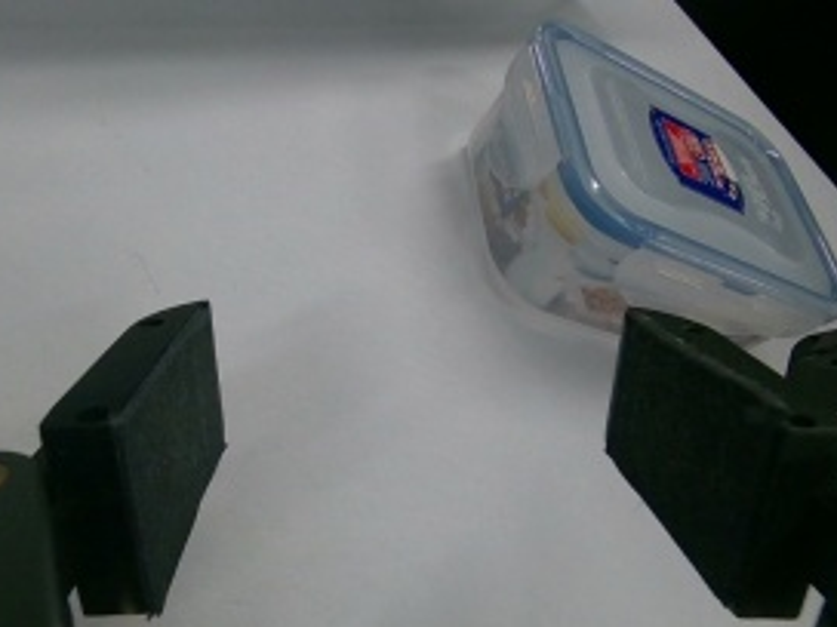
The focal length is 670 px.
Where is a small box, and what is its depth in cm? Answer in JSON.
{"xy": [653, 192], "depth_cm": 19.4}
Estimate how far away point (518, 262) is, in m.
0.214
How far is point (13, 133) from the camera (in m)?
0.158
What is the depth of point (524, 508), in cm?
17.8
